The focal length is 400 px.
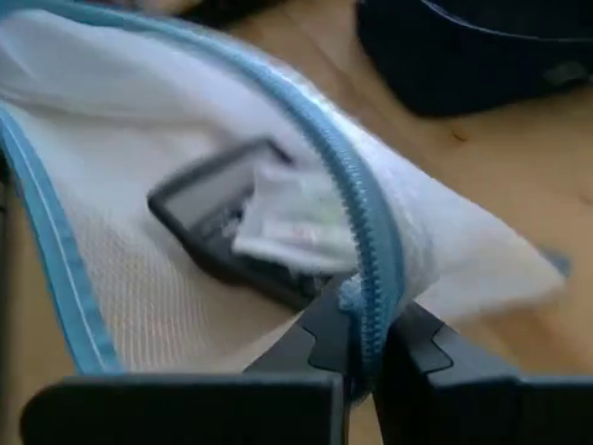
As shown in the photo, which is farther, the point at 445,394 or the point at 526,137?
the point at 526,137

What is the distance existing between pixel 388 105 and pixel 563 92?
144mm

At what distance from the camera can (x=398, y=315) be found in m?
0.077

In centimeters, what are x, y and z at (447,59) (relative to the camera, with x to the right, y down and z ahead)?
(11.7, -12.5, 30.2)

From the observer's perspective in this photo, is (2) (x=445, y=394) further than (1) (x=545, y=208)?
No

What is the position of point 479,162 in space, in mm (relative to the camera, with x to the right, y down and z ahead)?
(141, -46, 300)

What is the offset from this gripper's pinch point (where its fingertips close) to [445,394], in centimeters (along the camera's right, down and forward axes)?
(0.2, 0.4, -5.7)

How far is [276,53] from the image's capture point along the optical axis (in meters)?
0.454

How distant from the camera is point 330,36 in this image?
0.446 metres

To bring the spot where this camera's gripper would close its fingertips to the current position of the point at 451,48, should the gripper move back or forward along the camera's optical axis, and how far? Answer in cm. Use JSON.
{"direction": "forward", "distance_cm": 18.1}

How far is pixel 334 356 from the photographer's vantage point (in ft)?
0.204

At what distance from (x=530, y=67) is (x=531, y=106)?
0.036m

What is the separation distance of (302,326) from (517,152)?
0.288m

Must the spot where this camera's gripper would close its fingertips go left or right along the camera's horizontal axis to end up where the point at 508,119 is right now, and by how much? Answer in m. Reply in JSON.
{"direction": "right", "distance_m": 0.156}

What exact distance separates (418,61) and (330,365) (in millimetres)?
322

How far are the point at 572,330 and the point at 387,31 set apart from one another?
0.278 metres

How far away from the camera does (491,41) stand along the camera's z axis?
268 mm

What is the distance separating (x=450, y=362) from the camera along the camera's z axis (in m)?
0.059

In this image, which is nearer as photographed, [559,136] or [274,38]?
[559,136]

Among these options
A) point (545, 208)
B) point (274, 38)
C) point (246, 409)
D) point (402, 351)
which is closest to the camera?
point (246, 409)

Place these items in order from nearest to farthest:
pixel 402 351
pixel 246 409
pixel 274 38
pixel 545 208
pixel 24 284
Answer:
pixel 246 409 < pixel 402 351 < pixel 545 208 < pixel 24 284 < pixel 274 38

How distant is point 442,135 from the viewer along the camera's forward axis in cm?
32.5

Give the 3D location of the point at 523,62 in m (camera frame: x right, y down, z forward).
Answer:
(0.169, -0.119, 0.288)

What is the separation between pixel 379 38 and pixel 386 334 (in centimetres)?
35.4

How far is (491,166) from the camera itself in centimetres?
29.5

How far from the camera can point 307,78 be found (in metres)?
0.415

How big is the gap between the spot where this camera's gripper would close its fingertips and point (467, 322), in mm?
163
